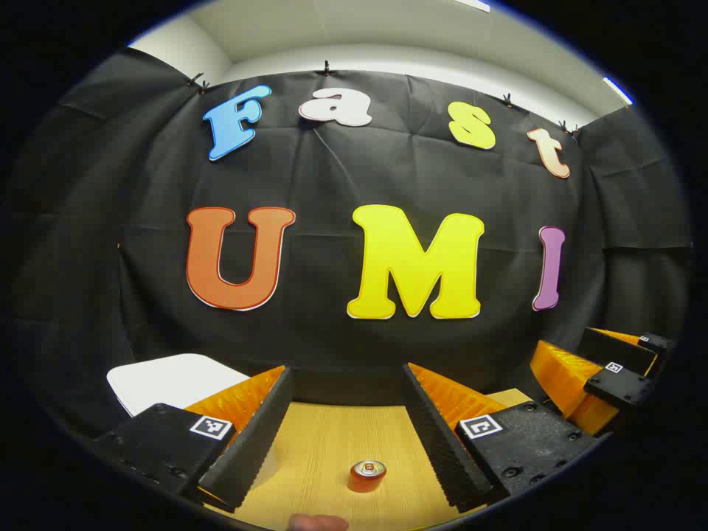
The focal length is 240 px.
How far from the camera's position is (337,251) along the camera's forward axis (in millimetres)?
563

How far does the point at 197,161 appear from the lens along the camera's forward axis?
0.579 m

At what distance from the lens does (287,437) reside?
0.406 meters

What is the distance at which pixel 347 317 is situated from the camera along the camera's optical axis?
549mm

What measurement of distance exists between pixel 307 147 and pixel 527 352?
3.214 ft

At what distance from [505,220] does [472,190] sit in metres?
0.140

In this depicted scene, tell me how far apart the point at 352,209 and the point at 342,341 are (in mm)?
373

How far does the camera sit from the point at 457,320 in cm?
56.0

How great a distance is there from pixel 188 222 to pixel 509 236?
36.76 inches

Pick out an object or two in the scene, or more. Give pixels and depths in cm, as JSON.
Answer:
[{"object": "pale wooden table", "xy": [325, 450], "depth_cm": 37.7}]

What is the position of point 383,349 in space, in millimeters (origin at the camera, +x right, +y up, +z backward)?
(74, -235, -547)

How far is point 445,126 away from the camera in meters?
0.612

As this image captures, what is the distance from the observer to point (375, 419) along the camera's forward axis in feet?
1.713

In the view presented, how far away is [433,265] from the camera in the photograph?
560 mm

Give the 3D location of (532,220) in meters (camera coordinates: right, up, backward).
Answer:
(0.526, 0.155, -0.543)
